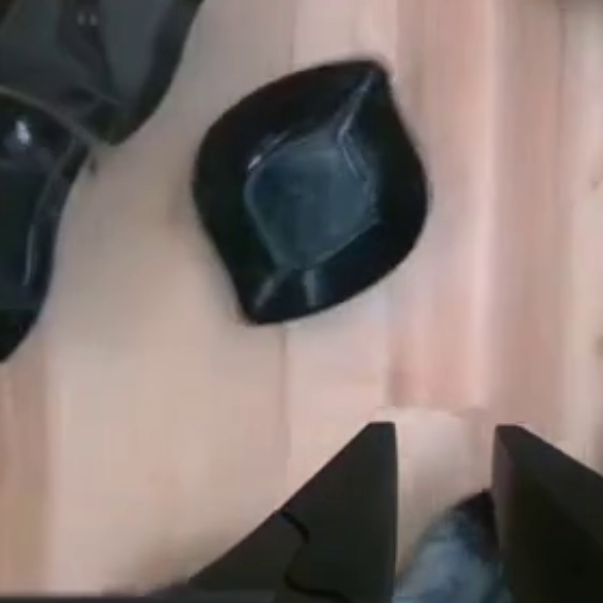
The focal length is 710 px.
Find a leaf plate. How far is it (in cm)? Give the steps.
Position in the image: (314, 186)
Opposite edges: (268, 82), (351, 297)
Apparent span = √((351 - 268)² + (297 - 82)²) = 230 px
Real span ≈ 8.7 cm
Depth = focal length · real span / apparent span = 710 · 8.7 / 230 = 26.9 cm
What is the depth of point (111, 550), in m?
0.28
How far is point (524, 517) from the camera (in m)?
0.09
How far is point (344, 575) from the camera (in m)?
0.06
